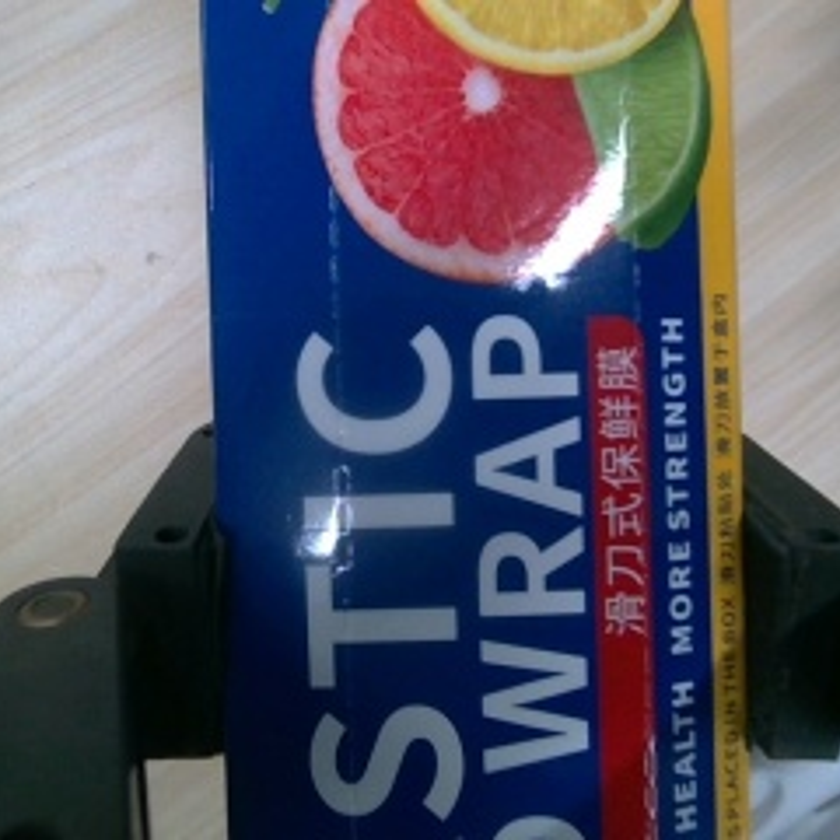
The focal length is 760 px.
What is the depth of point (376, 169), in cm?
7.9
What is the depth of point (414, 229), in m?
0.079
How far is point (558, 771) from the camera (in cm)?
7.7
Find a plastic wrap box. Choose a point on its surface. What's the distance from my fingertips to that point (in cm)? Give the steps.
Where the fingertips would meet: pixel (450, 471), depth ≈ 11.4 cm
Plastic wrap box: pixel (467, 435), depth ≈ 7.8 cm
Forward = object depth - fingertip depth = 7.8 - 11.4 = -3.6 cm
Right of the fingertips ≈ -0.1 cm
Down from the fingertips ≈ -0.6 cm
Total distance = √(forward² + right² + down²) = √((-3.6)² + (-0.1)² + (-0.6)²) = 3.7 cm
